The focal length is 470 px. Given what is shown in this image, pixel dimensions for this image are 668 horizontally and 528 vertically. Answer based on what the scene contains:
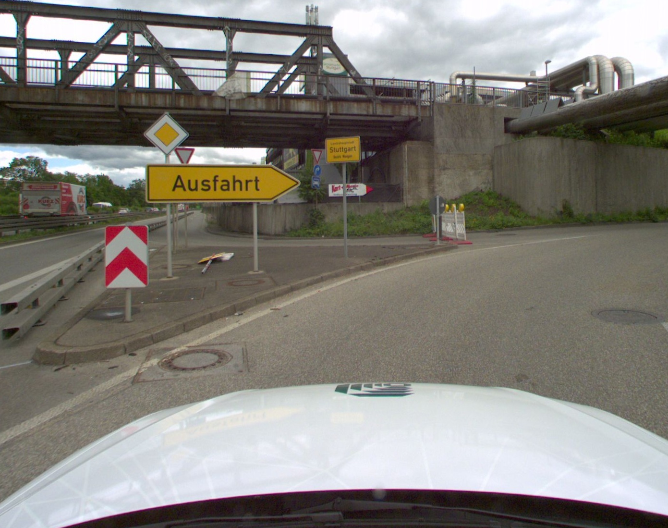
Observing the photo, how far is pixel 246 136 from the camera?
27.3m

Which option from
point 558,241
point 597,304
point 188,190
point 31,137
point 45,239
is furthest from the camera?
point 31,137

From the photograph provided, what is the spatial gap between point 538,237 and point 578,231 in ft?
6.81

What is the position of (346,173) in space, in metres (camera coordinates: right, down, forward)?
(1.66, -11.06, 56.70)

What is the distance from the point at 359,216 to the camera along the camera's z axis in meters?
23.7

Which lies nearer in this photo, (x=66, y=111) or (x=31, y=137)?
(x=66, y=111)

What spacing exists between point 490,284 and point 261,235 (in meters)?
18.1

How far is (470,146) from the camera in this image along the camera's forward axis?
2502 centimetres

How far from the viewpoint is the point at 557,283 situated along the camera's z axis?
325 inches

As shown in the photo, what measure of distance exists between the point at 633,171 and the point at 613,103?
6458 mm

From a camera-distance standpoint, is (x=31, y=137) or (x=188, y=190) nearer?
(x=188, y=190)

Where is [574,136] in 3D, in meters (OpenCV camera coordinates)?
(12.55, -6.52, 22.79)

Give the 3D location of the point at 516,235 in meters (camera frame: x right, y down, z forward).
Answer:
(7.00, -1.08, 17.26)

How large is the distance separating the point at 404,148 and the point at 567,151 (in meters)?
8.25

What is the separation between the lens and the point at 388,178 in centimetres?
2743

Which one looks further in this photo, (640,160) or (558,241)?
(640,160)

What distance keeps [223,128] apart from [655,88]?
2025 centimetres

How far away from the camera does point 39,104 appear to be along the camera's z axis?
2182 centimetres

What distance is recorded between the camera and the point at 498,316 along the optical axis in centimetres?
627

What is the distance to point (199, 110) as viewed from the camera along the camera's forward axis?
23584 mm

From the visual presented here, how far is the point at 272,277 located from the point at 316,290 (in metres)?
1.47

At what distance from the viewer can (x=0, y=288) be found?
9.82 m

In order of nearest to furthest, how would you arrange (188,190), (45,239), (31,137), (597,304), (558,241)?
(597,304) < (188,190) < (558,241) < (45,239) < (31,137)
